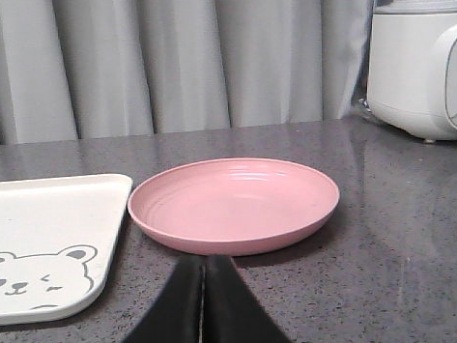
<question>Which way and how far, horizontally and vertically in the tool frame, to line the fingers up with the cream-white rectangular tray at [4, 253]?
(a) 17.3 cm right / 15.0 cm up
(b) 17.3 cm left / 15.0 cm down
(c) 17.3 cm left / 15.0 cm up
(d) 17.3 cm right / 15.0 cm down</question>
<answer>(b)</answer>
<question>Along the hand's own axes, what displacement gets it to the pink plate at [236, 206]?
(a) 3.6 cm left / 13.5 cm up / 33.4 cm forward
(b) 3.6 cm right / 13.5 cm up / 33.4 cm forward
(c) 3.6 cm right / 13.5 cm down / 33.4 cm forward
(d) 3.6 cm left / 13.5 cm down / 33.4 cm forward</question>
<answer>(c)</answer>
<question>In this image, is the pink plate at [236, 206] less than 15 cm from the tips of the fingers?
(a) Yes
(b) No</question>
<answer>(b)</answer>
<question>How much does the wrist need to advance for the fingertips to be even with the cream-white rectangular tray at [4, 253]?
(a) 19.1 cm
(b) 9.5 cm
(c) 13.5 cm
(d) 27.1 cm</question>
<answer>(d)</answer>
